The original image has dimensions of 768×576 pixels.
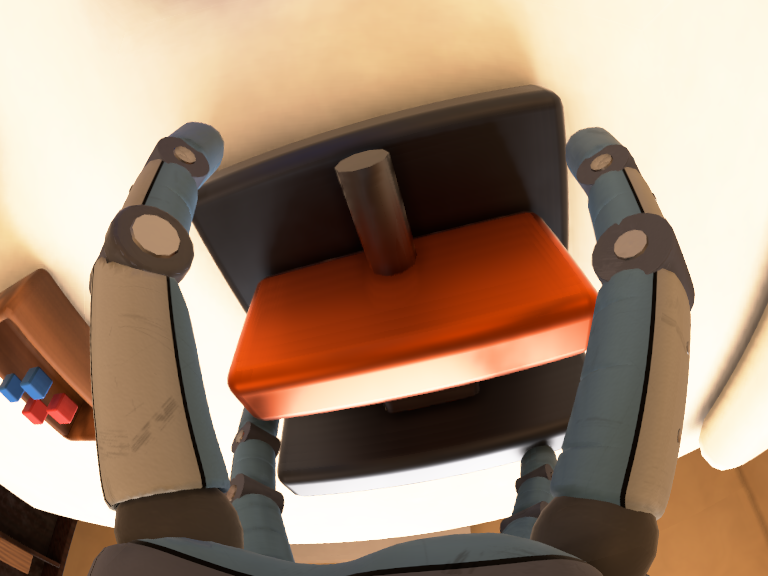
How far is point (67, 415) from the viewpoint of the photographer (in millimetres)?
207

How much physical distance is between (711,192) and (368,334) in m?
0.254

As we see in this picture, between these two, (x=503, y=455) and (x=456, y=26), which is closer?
(x=456, y=26)

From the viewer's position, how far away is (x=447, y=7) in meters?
0.135

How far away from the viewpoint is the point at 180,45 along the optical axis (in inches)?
5.34

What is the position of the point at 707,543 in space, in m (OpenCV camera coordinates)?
(1.992, 1.573, 1.358)

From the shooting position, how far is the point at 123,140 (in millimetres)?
160

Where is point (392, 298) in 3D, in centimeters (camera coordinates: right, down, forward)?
(0.3, 0.4, 13.8)

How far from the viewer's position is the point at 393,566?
0.089ft

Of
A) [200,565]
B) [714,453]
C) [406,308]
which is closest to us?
[200,565]

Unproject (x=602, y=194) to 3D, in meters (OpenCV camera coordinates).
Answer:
(0.049, -0.021, 0.075)

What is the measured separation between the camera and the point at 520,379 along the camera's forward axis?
0.612 ft

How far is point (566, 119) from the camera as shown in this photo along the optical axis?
167mm

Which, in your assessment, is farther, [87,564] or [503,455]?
[87,564]

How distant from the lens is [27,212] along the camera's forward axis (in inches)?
6.89

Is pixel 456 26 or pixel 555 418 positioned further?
pixel 555 418

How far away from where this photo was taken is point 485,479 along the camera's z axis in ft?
1.357

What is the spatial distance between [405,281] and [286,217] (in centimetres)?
6.2

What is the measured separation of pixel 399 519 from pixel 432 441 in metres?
0.412

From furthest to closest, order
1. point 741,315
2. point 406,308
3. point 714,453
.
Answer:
point 714,453
point 741,315
point 406,308

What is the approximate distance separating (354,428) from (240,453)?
7.0 centimetres

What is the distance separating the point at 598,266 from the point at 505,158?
10.2 cm

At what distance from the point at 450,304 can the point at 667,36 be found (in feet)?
0.629
